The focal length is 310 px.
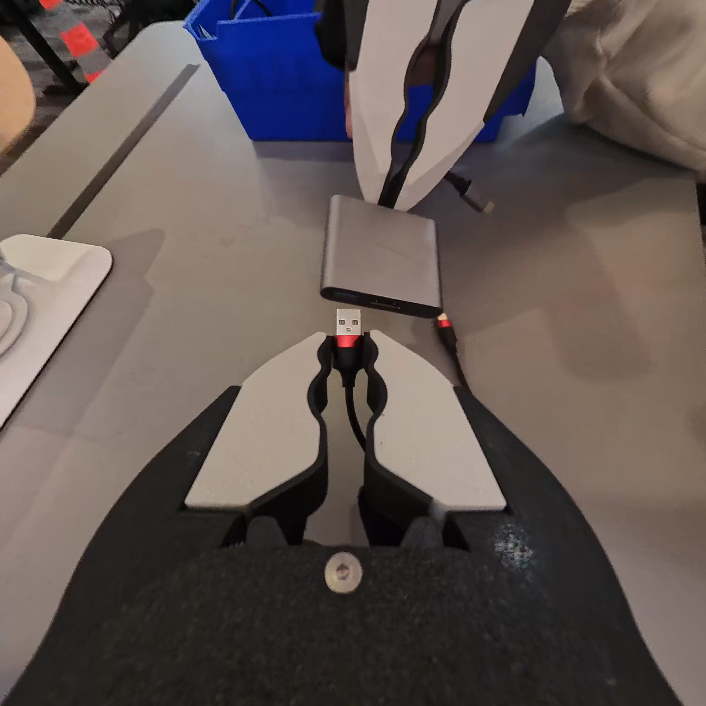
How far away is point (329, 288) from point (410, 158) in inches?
3.05

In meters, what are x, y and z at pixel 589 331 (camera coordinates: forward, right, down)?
(0.215, 0.162, -0.015)

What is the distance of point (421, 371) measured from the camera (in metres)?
0.101

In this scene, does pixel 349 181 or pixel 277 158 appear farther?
pixel 277 158

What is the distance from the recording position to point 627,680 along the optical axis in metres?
0.042

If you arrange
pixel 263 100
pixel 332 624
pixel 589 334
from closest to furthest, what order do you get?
1. pixel 332 624
2. pixel 589 334
3. pixel 263 100

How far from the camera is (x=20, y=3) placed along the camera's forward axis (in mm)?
2898

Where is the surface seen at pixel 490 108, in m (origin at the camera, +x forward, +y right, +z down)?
(0.138, 0.060, -0.107)

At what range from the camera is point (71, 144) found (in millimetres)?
413

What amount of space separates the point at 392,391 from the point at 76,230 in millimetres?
426

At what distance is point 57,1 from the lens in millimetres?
1070

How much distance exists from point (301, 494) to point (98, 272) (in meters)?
0.350

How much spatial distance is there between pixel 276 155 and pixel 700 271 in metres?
0.385

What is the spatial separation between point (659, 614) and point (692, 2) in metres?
0.345

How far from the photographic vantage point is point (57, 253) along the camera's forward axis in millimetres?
320

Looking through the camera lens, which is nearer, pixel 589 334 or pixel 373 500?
pixel 373 500

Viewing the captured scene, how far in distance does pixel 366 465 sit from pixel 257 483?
0.025 meters

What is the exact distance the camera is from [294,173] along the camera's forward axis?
32.6 centimetres

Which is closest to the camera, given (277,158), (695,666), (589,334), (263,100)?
(695,666)

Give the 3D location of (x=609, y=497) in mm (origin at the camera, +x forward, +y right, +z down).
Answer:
(175, 144, 81)

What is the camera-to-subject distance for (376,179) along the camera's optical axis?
0.150 metres

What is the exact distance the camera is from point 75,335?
0.276 meters

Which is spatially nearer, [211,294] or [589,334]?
[589,334]
